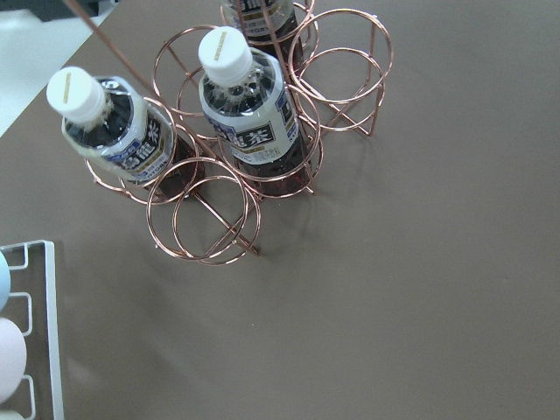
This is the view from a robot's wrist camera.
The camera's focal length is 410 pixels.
Input: Not the length, the width: how wide is the white bottle cap @ column 224, row 52?
Output: approx. 1.2 inches
Input: distance camera the white bottle cap @ column 224, row 52
Output: approx. 9.6 inches
